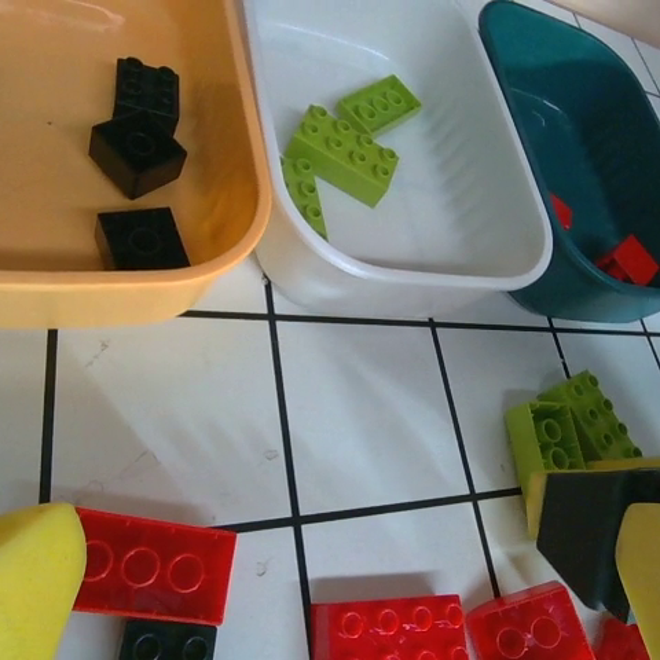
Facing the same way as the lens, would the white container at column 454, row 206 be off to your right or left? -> right
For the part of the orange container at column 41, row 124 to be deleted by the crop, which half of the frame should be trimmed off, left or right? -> left
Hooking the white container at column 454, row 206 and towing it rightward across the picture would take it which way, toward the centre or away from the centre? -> away from the centre
